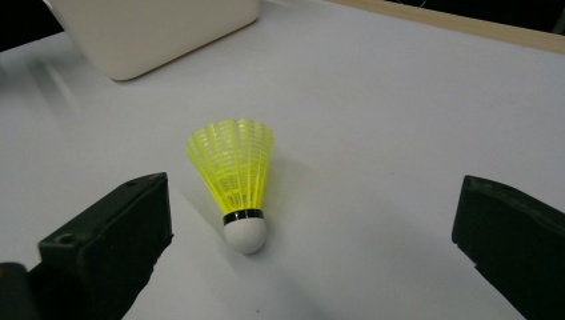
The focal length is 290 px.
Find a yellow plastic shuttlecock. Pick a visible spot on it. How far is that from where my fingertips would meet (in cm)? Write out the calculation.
Where the fingertips would meet: pixel (304, 176), depth ≈ 11.2 cm
Yellow plastic shuttlecock: pixel (229, 146), depth ≈ 18.9 cm
Forward = object depth - fingertip depth = 18.9 - 11.2 = 7.7 cm
Right of the fingertips ≈ -4.3 cm
Down from the fingertips ≈ -1.6 cm
Distance = √(forward² + right² + down²) = √(7.7² + (-4.3)² + (-1.6)²) = 9.0 cm
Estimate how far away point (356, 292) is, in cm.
15.9
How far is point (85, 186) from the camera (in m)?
0.25
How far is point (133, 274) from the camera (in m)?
0.07
